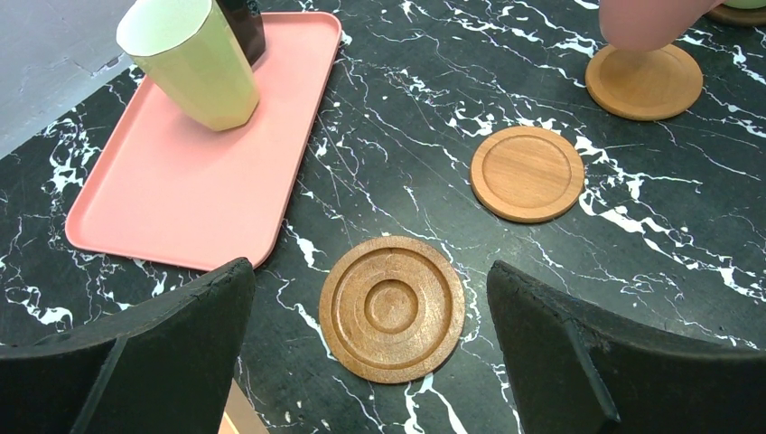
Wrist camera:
axial distance tip to the yellow-green cup at pixel (x=176, y=40) ... 214 mm.
sideways move to the ringed brown coaster at pixel (x=392, y=307) ... Right: 15 mm.
camera-to-pink tray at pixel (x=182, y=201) distance ... 372 mm.
the pink tray left-right offset from the gripper axis ... Left: 183 mm.
the ringed brown coaster at pixel (x=392, y=307) distance from viewpoint ... 295 mm.
TCP lateral offset to the yellow-green cup at pixel (x=176, y=40) ... Left: 151 mm.
